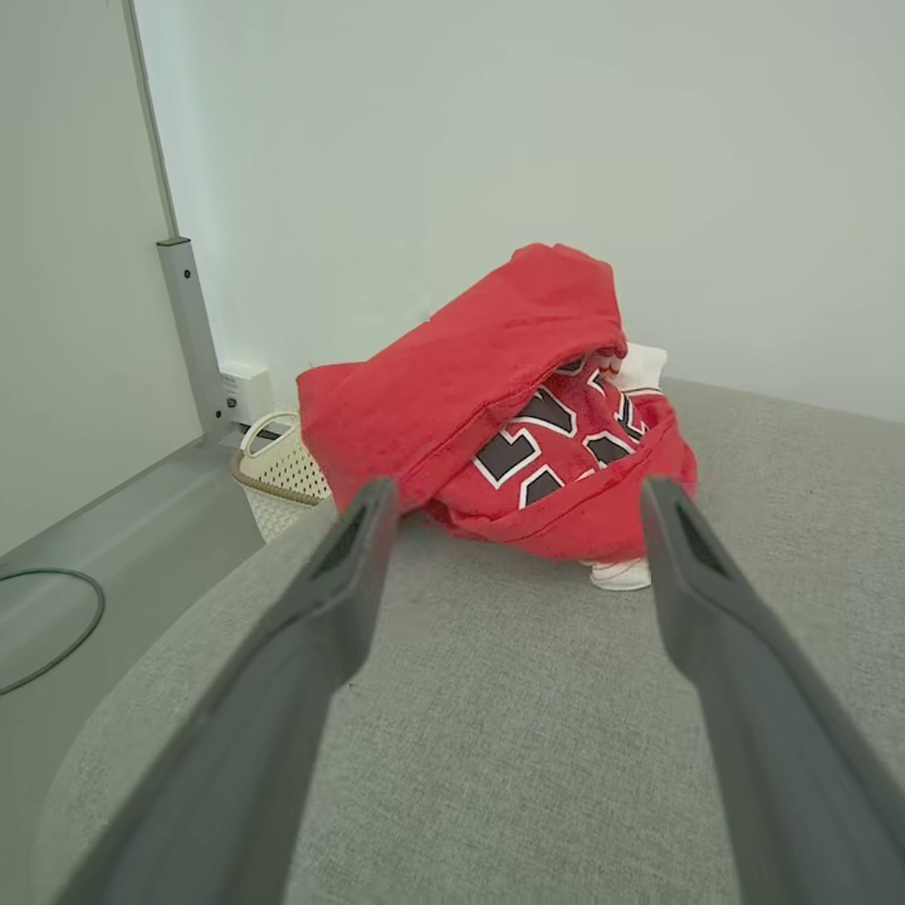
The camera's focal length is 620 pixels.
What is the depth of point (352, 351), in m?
0.874
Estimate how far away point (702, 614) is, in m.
0.077
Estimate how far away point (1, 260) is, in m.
0.654
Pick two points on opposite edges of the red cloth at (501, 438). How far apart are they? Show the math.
Physical size: about 13.8 cm
Endpoints: (435, 314), (565, 558)
Size in pixels = sqrt((565 - 435)^2 + (558 - 314)^2) = 276 px
